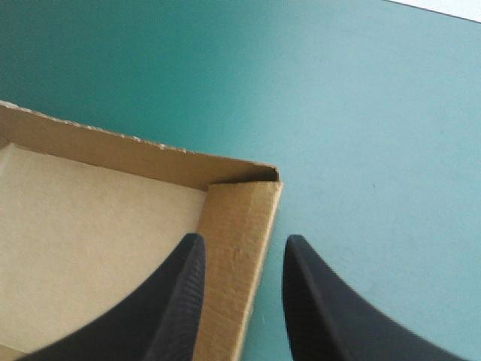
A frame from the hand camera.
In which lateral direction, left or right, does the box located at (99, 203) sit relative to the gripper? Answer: Left.
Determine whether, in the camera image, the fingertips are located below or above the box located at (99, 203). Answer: Below.
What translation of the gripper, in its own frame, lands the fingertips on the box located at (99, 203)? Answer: Left: 0.135 m, down: 0.088 m, forward: 0.214 m.
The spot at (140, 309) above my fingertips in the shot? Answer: Nope.
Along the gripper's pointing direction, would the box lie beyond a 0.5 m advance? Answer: Nope.
